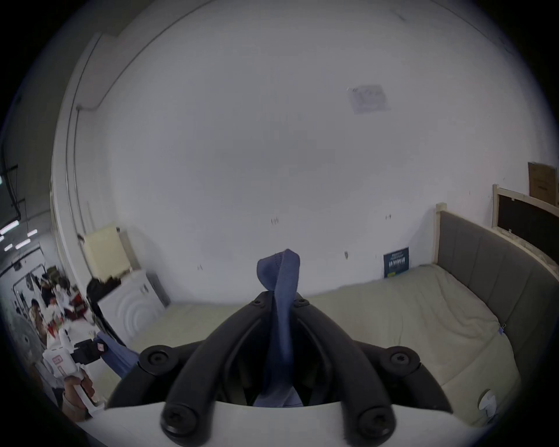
camera-to-point (399,104) distance:
585 mm
point (278,96) z-depth:
702 mm
viewer distance to point (188,114):
803 mm
